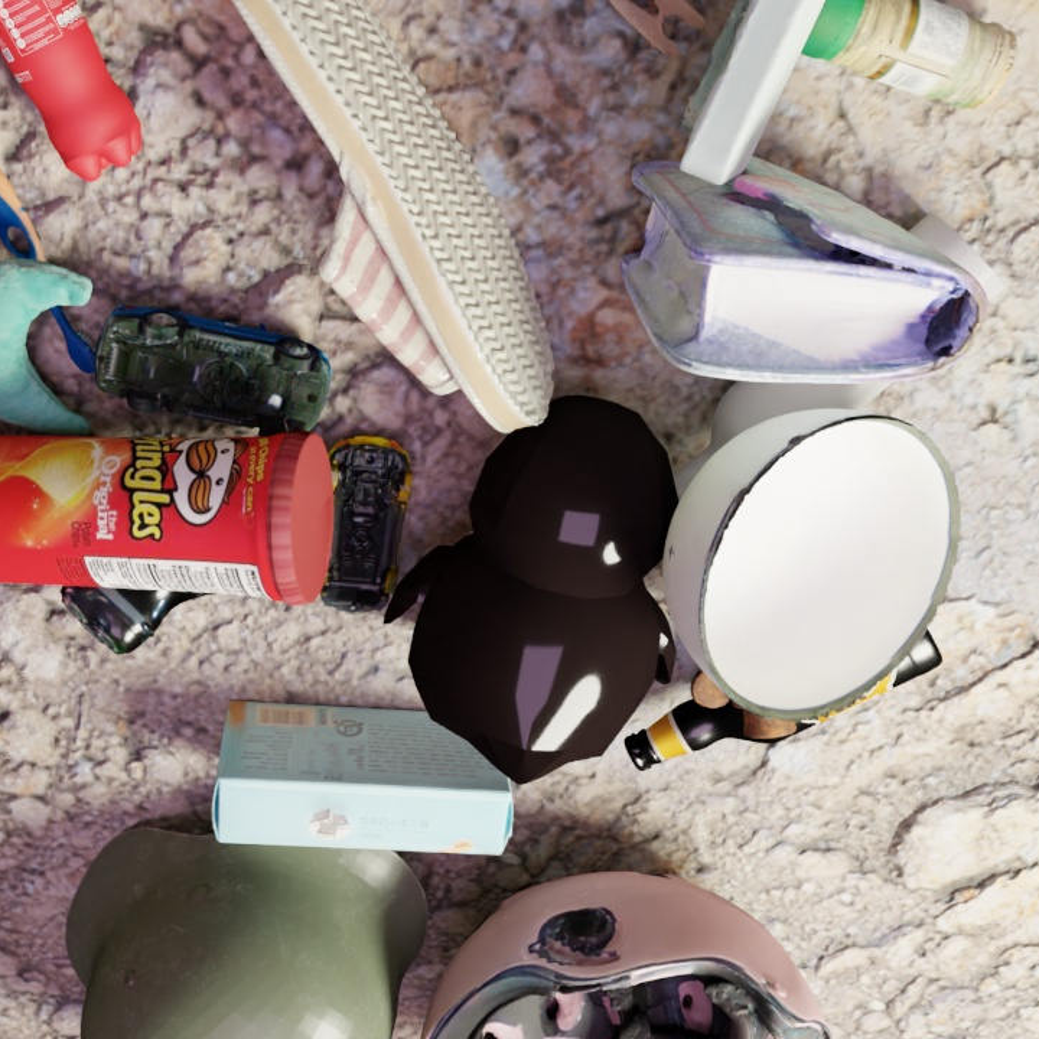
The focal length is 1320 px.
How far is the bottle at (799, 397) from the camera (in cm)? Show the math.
Edges: (680, 494), (972, 247)
True size ≈ 19.6 cm
Size in the image = √((972 − 680)² + (494 − 247)²) = 382 px
Distance from the camera = focal length × true size / size in the image = 1320 × 19.6 / 382 = 67.7 cm
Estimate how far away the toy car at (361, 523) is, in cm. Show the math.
Edges: (373, 435), (362, 612)
True size ≈ 9.8 cm
Size in the image = √((373 − 362)² + (612 − 435)²) = 177 px
Distance from the camera = focal length × true size / size in the image = 1320 × 9.8 / 177 = 73.1 cm
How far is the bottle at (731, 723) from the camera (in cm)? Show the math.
Edges: (627, 752), (941, 661)
True size ≈ 19.0 cm
Size in the image = √((941 − 627)² + (752 − 661)²) = 327 px
Distance from the camera = focal length × true size / size in the image = 1320 × 19.0 / 327 = 76.7 cm
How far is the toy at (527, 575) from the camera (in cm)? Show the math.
Edges: (655, 435), (436, 723)
True size ≈ 18.7 cm
Size in the image = √((655 − 436)² + (723 − 435)²) = 362 px
Distance from the camera = focal length × true size / size in the image = 1320 × 18.7 / 362 = 68.2 cm
